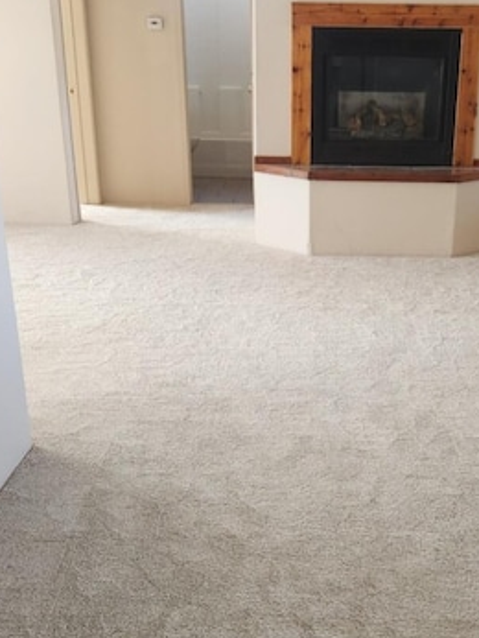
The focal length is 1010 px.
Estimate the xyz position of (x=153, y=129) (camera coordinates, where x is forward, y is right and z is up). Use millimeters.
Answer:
(8643, -668, 1474)

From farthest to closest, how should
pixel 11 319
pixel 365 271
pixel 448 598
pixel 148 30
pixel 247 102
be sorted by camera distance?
pixel 247 102, pixel 148 30, pixel 365 271, pixel 11 319, pixel 448 598

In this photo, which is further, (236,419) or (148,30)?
(148,30)

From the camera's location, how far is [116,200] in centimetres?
882

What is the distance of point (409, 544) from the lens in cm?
307

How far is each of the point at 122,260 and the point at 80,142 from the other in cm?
219

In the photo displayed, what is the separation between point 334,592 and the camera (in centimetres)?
280

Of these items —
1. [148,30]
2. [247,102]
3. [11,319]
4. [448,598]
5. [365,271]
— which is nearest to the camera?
[448,598]

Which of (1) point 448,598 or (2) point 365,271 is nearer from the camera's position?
(1) point 448,598

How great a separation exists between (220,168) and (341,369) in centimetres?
619

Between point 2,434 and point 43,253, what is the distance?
350cm

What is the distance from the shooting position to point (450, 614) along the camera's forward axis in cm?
268

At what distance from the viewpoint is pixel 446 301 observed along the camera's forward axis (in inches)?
227

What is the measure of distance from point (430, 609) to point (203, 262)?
167 inches

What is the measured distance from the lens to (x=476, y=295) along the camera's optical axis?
232 inches

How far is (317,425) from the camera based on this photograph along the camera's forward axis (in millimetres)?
4012

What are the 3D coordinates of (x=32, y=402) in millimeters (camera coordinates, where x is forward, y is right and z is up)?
(4334, -863, -362)

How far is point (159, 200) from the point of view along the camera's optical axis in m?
8.77

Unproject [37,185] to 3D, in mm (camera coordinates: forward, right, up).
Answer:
(7813, -1449, 929)

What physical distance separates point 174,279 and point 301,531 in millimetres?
3313

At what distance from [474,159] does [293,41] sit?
1390 millimetres

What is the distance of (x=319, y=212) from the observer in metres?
6.85

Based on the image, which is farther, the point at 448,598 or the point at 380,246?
the point at 380,246
